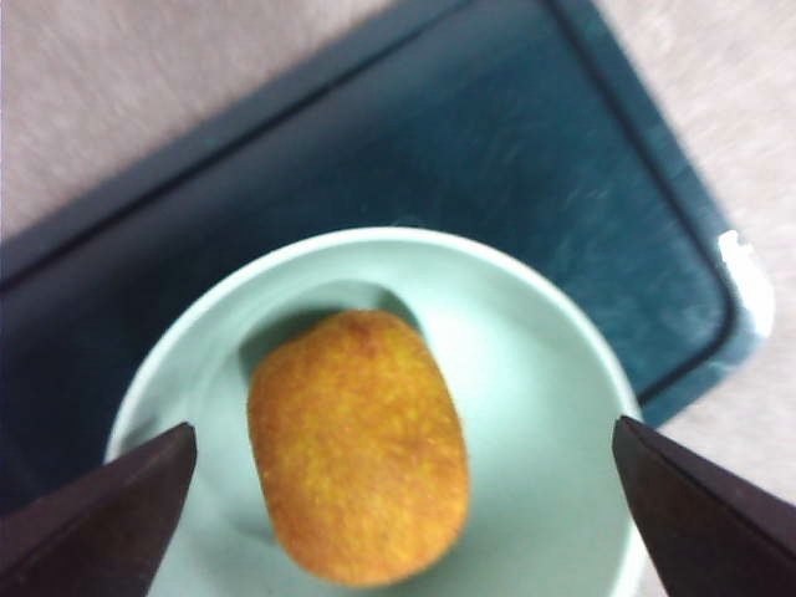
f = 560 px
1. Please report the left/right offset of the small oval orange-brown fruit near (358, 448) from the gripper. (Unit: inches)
left by 0.5 inches
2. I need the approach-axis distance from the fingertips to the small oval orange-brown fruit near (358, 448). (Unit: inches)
0.3 inches
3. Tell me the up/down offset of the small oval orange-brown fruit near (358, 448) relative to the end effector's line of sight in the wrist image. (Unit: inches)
down by 0.4 inches
